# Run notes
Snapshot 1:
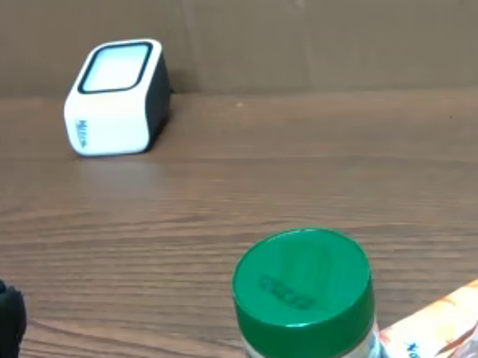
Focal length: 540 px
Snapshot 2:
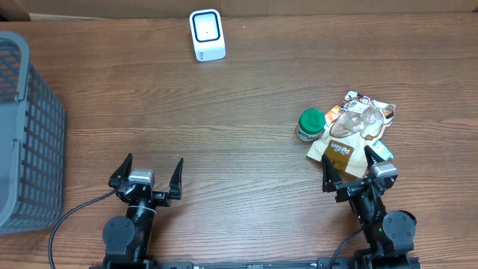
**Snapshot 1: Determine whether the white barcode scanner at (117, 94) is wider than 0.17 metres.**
No.

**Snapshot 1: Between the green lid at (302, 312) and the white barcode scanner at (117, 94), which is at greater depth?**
The white barcode scanner.

